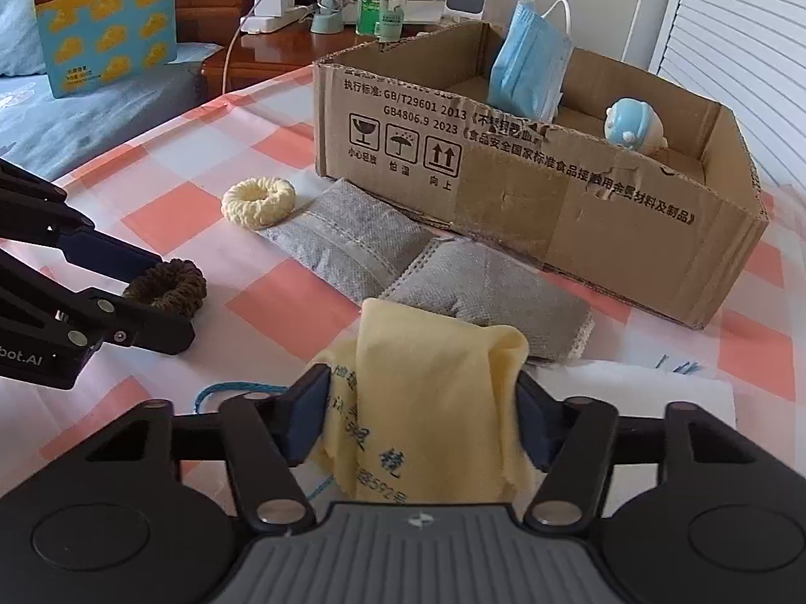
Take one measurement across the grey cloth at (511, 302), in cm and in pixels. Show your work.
True size ≈ 9.2 cm
Endpoints: (411, 263), (589, 332)
Size in the image = √((589 - 411)² + (332 - 263)²) = 191 px
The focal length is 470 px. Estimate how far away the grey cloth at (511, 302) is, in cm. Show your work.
Distance from the camera = focal length · true size / size in the image = 470 · 9.2 / 191 = 22.6 cm
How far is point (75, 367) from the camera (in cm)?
11.4
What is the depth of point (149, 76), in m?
0.62
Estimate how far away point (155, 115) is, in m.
0.57
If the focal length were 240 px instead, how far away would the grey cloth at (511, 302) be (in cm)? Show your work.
Distance from the camera = focal length · true size / size in the image = 240 · 9.2 / 191 = 11.6 cm
